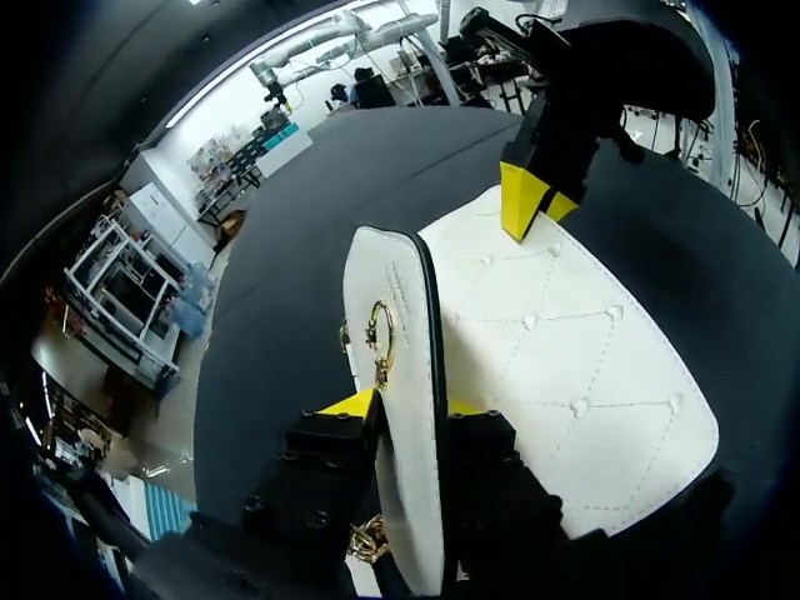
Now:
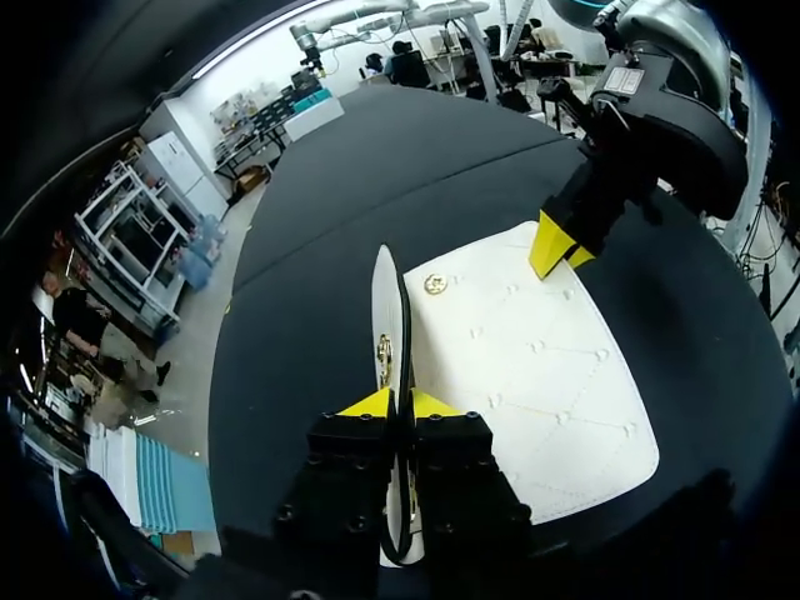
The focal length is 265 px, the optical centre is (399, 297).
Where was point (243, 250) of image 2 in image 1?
[223, 284]
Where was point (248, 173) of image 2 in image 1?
[230, 218]
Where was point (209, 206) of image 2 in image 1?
[196, 255]
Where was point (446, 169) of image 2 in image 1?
[413, 167]
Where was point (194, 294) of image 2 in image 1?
[191, 343]
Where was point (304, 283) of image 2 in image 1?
[280, 301]
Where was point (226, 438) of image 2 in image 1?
[215, 472]
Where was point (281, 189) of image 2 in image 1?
[257, 221]
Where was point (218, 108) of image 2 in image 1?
[193, 155]
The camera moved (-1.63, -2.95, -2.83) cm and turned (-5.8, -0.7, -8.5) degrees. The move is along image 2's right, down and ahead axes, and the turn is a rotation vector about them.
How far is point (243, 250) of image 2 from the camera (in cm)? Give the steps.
In image 1: (223, 284)
Lens distortion: too large to triangulate
Estimated depth ≈ 50.9 cm
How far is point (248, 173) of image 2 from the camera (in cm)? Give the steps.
In image 1: (230, 218)
Lens distortion: too large to triangulate
Estimated depth ≈ 411.1 cm
